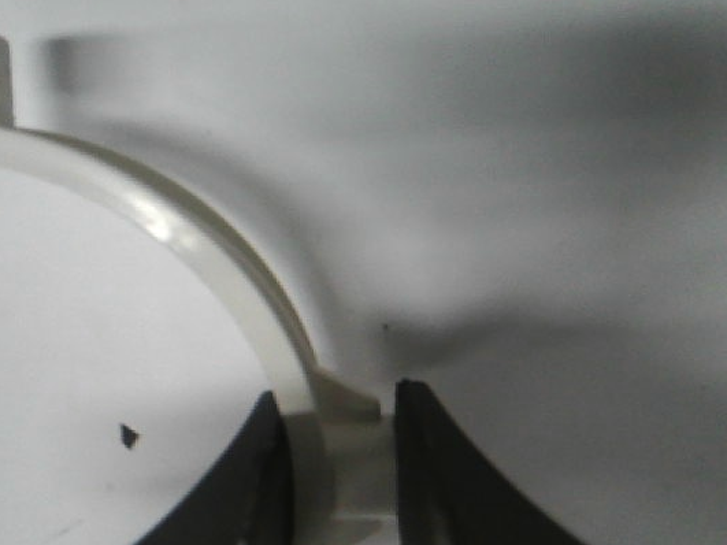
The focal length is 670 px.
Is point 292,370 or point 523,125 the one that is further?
point 523,125

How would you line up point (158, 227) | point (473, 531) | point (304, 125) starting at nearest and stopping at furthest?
1. point (473, 531)
2. point (158, 227)
3. point (304, 125)

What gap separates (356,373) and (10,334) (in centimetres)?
7.4

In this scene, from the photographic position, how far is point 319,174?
136 millimetres

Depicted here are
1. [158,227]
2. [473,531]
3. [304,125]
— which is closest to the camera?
[473,531]

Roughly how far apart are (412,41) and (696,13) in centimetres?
5.4

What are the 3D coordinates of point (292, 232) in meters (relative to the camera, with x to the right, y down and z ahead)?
(-0.015, -0.008, 0.138)

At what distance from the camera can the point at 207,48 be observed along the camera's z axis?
131 millimetres

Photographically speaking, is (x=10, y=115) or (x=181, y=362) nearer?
(x=10, y=115)

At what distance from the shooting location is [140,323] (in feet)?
0.47

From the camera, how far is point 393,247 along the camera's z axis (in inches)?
5.48

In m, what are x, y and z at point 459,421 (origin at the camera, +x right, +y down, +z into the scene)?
(0.021, 0.032, 0.147)

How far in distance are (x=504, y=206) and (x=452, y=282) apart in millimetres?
19

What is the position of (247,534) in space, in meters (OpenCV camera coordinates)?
(-0.013, 0.028, 0.073)

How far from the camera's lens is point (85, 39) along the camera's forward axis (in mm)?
131

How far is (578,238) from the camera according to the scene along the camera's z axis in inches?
5.50

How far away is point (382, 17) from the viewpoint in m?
0.13

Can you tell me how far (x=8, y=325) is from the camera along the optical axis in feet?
0.47

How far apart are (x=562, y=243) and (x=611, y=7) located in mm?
46

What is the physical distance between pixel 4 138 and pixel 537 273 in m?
0.10

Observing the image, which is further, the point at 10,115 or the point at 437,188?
the point at 437,188

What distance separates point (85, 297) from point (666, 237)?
121 millimetres

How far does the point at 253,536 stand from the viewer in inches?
2.90
